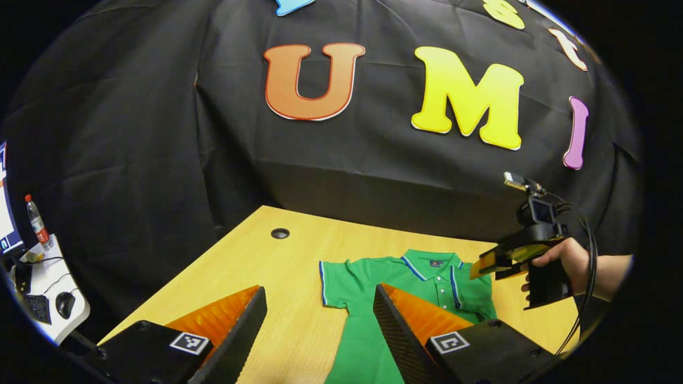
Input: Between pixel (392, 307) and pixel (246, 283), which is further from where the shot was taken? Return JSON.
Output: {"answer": "pixel (246, 283)"}
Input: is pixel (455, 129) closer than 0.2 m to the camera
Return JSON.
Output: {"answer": false}
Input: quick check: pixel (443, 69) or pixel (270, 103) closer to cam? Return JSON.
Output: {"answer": "pixel (443, 69)"}
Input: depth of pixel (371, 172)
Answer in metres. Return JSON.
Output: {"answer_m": 0.608}
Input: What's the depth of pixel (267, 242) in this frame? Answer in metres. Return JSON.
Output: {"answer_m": 0.560}
